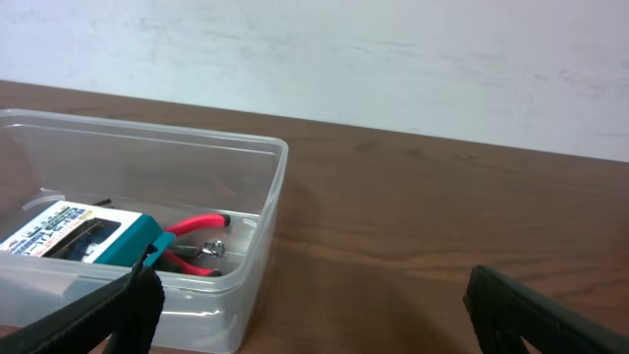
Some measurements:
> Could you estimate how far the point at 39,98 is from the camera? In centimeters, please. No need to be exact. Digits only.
61
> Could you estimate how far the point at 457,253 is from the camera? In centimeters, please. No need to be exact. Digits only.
35
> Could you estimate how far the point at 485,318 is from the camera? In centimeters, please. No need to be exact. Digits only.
9
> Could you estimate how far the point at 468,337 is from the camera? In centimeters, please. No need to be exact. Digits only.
26
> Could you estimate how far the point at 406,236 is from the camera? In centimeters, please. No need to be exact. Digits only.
36
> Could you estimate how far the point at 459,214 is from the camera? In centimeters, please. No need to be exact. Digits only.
41
